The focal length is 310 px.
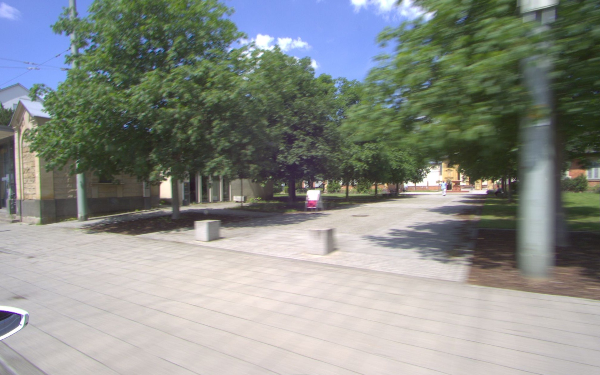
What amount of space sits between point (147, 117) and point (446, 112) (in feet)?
27.2

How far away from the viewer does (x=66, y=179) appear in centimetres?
1404

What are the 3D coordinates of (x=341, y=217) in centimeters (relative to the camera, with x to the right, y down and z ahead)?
(175, 100, 1322)

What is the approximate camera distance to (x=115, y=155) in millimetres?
9813

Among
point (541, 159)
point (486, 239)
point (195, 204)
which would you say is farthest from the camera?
point (195, 204)

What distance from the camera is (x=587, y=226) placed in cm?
888

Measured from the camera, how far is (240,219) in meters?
13.6

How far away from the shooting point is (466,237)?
26.1 feet

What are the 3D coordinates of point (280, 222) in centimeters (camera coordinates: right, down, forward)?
(-77, 110, 1192)

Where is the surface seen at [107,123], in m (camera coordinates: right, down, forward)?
(-5.79, -2.00, 9.20)

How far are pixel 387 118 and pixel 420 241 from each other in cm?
329

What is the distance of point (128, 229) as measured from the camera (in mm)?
10852

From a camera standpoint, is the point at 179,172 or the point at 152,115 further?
the point at 179,172

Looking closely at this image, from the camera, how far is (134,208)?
16.7 meters

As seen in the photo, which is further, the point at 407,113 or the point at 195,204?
the point at 195,204

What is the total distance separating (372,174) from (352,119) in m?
20.1

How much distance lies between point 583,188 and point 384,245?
42.0m

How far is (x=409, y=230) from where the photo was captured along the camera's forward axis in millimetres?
9338

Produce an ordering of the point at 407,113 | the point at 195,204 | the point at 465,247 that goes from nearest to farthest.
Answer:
1. the point at 407,113
2. the point at 465,247
3. the point at 195,204

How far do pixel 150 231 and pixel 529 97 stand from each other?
1078 centimetres

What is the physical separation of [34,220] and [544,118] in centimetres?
1821

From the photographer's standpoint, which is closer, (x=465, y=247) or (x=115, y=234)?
(x=465, y=247)

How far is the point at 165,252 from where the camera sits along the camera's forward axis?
6911mm
